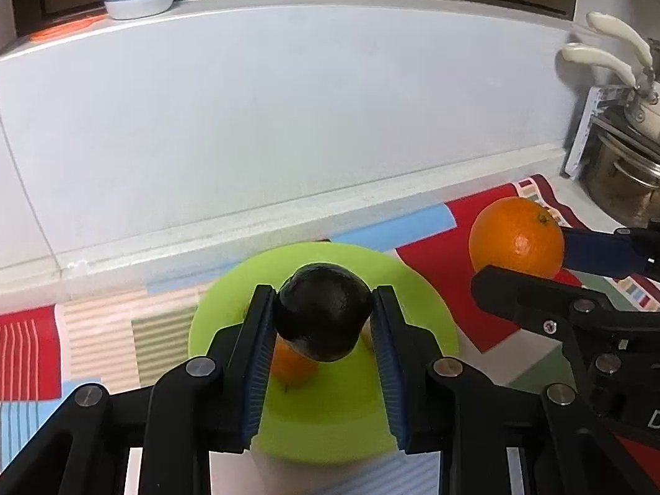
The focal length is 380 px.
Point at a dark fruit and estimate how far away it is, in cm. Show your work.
Position in the image: (322, 308)
Endpoints: (300, 353), (342, 267)
Apparent span = sqrt((342 - 300)^2 + (353 - 267)^2) = 96 px
Actual span ≈ 2.8 cm
Depth = focal length * actual span / apparent span = 380 * 2.8 / 96 = 11.1 cm
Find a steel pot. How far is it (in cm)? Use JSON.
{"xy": [632, 188], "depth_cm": 41.4}
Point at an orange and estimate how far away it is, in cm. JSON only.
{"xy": [515, 233], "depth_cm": 13.0}
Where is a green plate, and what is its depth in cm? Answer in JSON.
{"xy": [329, 420], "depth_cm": 24.0}
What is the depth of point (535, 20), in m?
0.40
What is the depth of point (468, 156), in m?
0.45
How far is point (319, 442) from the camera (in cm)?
21.8
